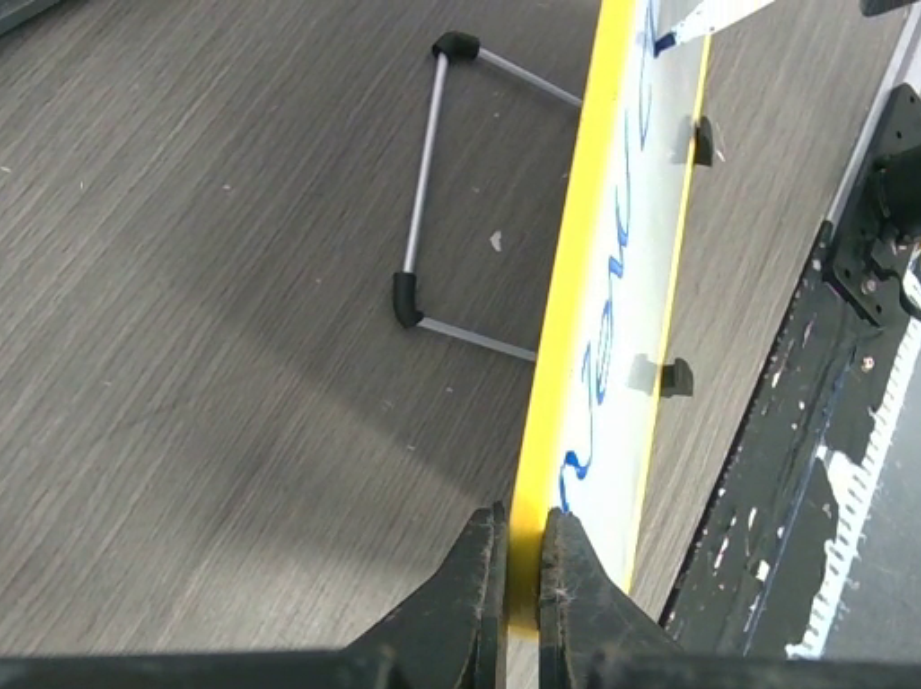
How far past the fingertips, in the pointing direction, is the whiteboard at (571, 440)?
0.6 centimeters
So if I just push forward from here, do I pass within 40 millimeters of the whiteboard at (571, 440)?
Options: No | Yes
Yes
